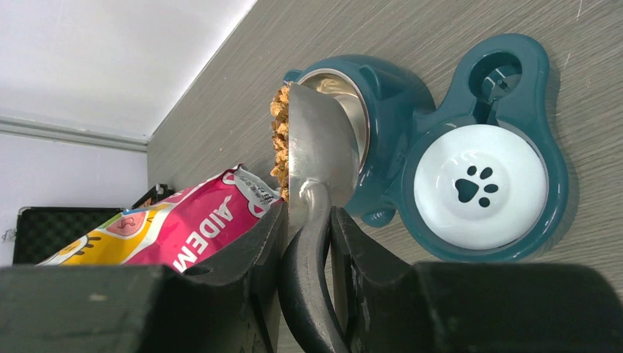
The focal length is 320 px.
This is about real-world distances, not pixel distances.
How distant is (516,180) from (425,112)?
8.3 centimetres

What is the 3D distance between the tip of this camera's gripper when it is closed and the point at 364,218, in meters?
0.179

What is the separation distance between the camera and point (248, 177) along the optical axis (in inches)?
16.37

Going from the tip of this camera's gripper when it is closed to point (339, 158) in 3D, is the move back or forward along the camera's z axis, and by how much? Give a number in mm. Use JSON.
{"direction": "forward", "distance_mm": 21}

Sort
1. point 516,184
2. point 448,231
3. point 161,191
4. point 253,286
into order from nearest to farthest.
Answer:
point 253,286 → point 516,184 → point 448,231 → point 161,191

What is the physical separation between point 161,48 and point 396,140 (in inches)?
21.87

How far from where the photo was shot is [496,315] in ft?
0.102

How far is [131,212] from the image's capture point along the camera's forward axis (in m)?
0.355

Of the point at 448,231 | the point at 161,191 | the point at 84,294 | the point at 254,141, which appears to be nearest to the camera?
the point at 84,294

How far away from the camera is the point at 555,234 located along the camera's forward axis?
0.620 feet

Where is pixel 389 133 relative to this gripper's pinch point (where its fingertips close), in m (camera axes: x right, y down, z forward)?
(0.063, -0.051, 0.098)

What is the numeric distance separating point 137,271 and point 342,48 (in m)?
0.378

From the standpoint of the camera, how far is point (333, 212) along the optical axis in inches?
5.24

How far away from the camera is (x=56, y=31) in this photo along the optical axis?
0.540 metres

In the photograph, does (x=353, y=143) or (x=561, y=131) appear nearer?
(x=353, y=143)

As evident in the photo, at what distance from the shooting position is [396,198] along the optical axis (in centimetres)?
26.0

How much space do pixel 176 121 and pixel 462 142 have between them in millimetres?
652

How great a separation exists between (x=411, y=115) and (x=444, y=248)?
0.351 feet

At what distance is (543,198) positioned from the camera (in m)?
0.199

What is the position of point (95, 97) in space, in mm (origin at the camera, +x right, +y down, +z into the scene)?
(-489, -179, 705)

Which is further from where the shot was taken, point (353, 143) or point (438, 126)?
point (438, 126)

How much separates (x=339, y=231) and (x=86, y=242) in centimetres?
30.6

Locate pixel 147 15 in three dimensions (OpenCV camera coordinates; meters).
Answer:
(-0.286, -0.278, 0.542)

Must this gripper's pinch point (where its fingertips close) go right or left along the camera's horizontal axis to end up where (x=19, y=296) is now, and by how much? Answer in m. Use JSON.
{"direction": "left", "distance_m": 0.027}

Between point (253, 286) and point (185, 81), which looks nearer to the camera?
point (253, 286)

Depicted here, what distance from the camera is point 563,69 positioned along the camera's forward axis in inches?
8.58

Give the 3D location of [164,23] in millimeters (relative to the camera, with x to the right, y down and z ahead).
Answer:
(-266, -273, 561)
